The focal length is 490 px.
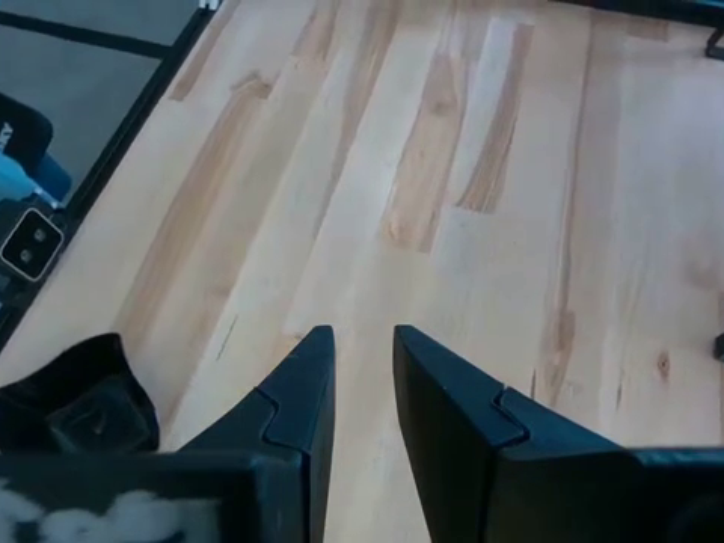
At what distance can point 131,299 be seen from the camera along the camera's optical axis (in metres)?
0.351

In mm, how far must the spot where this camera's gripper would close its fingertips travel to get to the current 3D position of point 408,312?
248

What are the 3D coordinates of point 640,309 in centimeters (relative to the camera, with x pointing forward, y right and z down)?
(36.3, 19.8, 2.7)

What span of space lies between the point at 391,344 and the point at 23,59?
1902 mm

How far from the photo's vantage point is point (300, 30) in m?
0.488

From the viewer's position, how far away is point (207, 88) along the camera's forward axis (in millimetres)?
449

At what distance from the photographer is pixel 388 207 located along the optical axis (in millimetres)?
395

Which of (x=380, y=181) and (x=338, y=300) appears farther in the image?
(x=380, y=181)

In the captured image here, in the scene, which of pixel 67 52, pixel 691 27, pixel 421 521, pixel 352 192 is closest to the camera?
pixel 421 521

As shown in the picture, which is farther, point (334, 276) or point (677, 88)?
point (677, 88)

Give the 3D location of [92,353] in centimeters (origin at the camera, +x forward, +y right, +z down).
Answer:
(30.5, -17.4, 5.3)

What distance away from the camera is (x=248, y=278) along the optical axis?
0.364 metres

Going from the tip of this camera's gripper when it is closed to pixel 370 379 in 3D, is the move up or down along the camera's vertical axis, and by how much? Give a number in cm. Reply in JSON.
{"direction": "down", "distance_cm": 5.5}

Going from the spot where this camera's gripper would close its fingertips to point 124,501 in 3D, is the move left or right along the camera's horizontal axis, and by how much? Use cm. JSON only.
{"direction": "left", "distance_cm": 2.0}

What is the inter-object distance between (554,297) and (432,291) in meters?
0.088

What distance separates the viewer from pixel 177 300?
353mm

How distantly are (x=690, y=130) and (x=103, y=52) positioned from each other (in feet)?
5.850

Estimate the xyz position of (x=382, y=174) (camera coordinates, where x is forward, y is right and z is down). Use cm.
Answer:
(41.0, 1.6, -8.1)

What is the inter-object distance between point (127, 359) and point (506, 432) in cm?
32.6

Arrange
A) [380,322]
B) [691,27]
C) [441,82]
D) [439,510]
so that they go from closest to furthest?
1. [439,510]
2. [380,322]
3. [441,82]
4. [691,27]

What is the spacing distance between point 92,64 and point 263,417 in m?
1.916

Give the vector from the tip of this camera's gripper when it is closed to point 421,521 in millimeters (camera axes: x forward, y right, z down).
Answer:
(186, 32, 132)

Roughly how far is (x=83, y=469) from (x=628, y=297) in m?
0.395

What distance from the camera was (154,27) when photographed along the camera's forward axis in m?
1.681

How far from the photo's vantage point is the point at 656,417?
12.97 inches

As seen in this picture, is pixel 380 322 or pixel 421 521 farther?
pixel 380 322

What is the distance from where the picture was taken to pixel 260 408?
67mm
